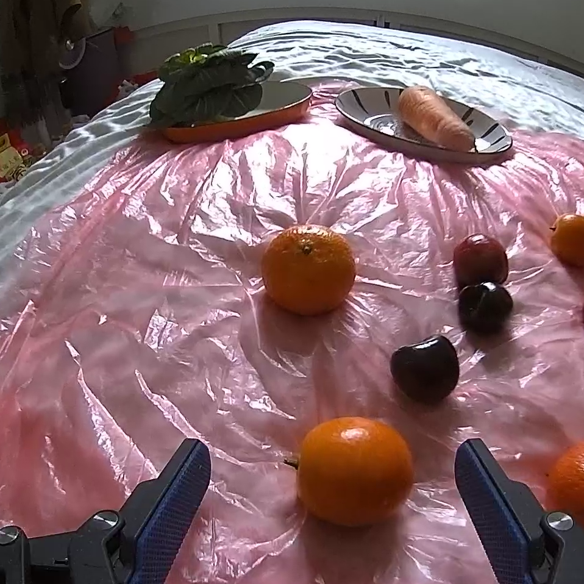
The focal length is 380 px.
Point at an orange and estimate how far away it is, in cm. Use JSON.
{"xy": [308, 263], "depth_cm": 16.3}
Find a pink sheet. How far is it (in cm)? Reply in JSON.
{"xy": [132, 332], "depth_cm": 15.6}
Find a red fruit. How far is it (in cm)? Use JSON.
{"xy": [478, 255], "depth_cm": 18.3}
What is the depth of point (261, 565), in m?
0.10
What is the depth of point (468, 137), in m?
0.25
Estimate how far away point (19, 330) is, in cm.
15.1
